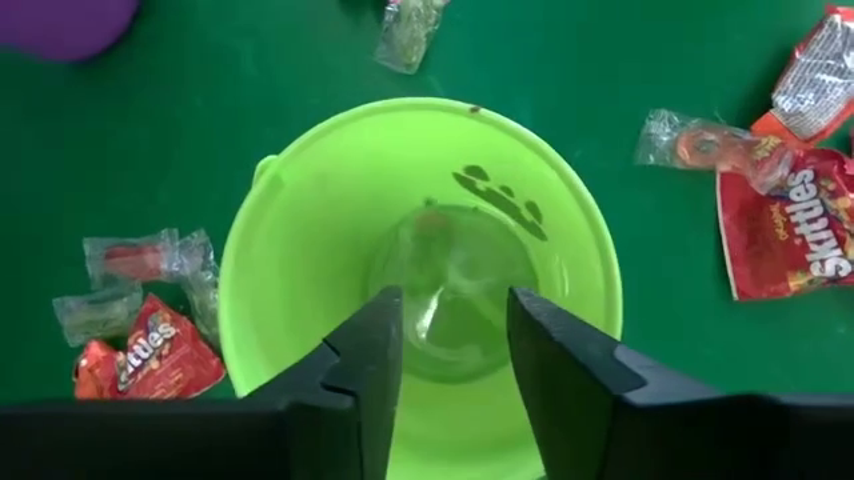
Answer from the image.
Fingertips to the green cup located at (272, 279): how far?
Approximately 0.113 meters

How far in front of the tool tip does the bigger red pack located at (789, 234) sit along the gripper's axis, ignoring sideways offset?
Approximately 0.109 meters

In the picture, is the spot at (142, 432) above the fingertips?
No

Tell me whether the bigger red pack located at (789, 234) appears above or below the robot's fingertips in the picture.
Above

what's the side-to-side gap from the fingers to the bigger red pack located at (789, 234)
Right by 0.175 meters

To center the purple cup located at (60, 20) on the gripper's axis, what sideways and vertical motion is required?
Left by 0.256 meters / up by 0.091 meters

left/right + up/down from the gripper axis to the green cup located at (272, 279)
Left by 0.078 meters / down by 0.029 meters

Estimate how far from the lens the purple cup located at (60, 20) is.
Approximately 0.288 meters

